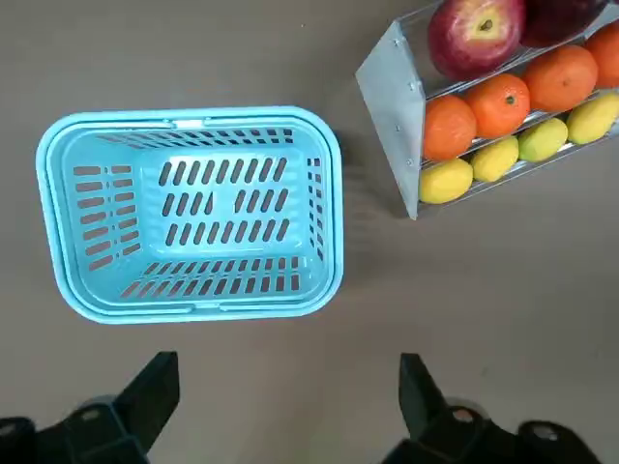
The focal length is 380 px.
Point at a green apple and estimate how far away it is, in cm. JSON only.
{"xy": [542, 138], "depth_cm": 54.1}
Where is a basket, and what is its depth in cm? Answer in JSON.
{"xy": [334, 208], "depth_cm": 41.6}
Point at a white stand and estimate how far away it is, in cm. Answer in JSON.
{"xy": [391, 126], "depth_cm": 49.3}
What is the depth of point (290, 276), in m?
0.50
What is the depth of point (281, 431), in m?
0.67
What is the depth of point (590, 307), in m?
0.65
